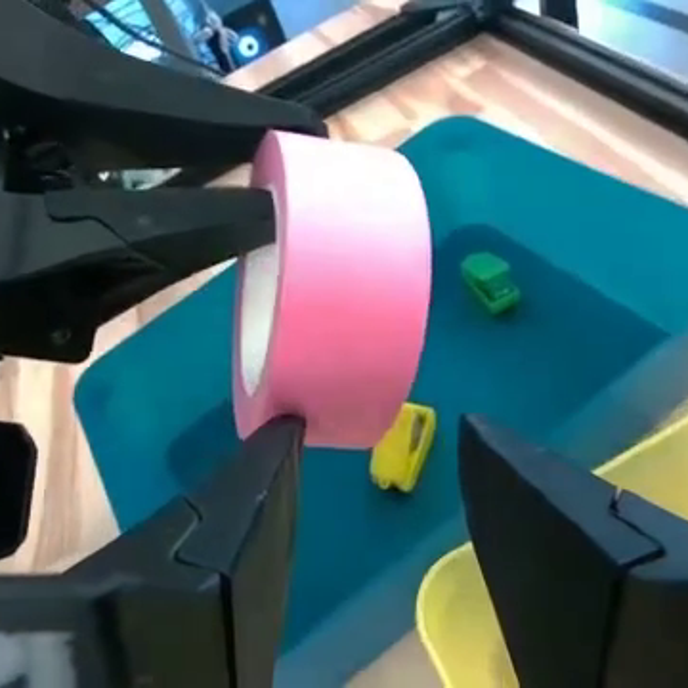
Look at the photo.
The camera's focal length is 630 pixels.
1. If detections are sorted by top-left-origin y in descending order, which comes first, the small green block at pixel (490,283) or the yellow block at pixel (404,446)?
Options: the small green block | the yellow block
the yellow block
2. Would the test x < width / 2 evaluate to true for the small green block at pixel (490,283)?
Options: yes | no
no
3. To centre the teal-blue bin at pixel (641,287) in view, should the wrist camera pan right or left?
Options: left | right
right
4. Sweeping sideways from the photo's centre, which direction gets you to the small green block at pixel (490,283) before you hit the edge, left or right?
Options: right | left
right
